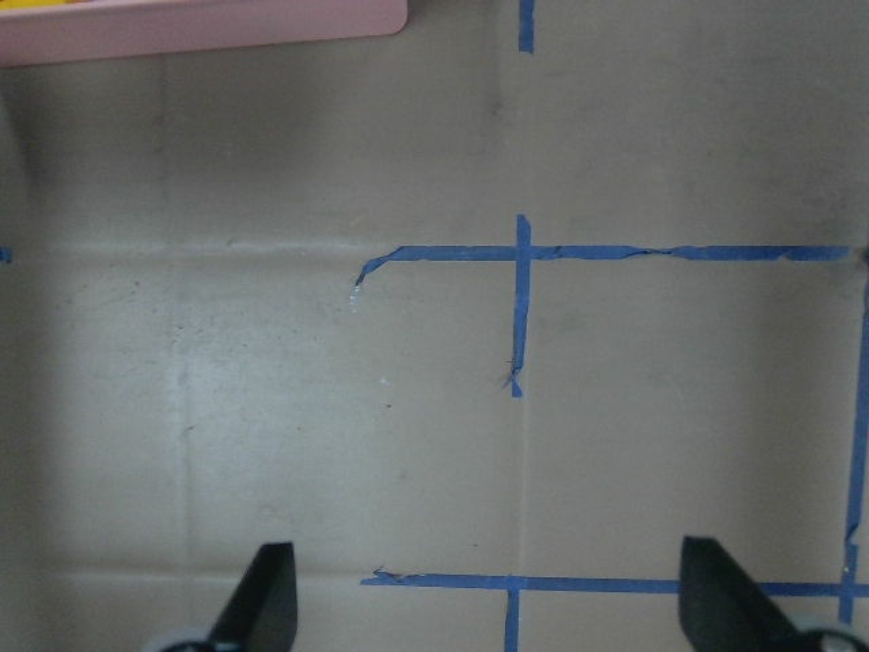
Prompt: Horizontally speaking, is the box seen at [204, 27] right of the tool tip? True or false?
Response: false

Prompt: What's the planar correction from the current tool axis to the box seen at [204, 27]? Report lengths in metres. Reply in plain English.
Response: To line the gripper up with the box seen at [204, 27] in its own frame, it should move 0.155 metres to the left and 0.215 metres up.

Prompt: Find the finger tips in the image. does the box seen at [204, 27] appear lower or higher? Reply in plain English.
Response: The box seen at [204, 27] is higher in the image.

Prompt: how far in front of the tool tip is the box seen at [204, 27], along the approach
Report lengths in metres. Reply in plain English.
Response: Measured along the approach axis, the fingertips are short of the box seen at [204, 27] by 0.242 metres.

